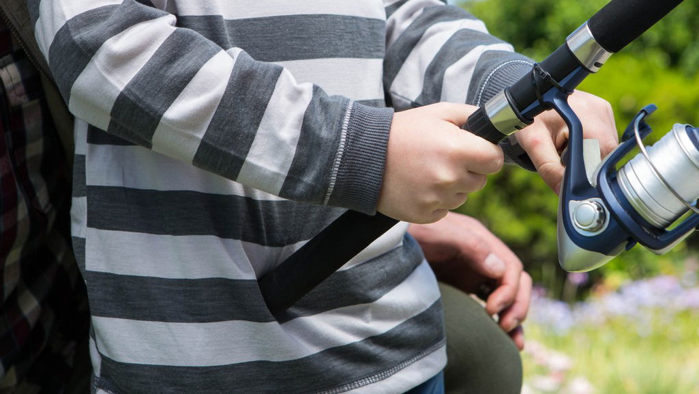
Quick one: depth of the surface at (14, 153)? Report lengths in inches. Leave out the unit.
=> 35.2
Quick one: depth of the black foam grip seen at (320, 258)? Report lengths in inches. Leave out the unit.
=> 32.5
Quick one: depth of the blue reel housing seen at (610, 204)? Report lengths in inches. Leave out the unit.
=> 29.9
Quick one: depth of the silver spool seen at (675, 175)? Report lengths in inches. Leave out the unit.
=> 29.4
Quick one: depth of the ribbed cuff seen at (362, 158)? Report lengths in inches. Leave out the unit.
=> 31.0
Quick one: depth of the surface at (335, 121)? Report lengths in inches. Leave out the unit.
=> 31.0
